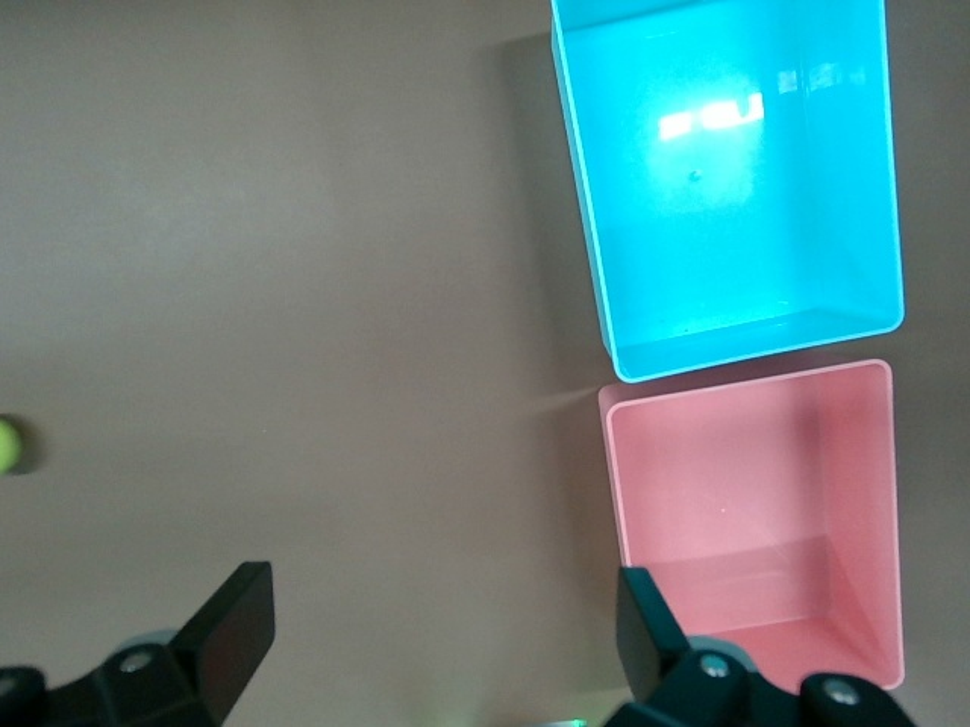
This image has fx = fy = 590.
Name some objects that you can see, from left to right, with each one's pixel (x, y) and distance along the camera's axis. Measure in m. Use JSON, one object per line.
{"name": "green ball", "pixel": [11, 443], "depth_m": 0.590}
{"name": "blue plastic bin", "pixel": [734, 164], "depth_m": 0.541}
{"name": "pink plastic bin", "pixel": [763, 511], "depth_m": 0.606}

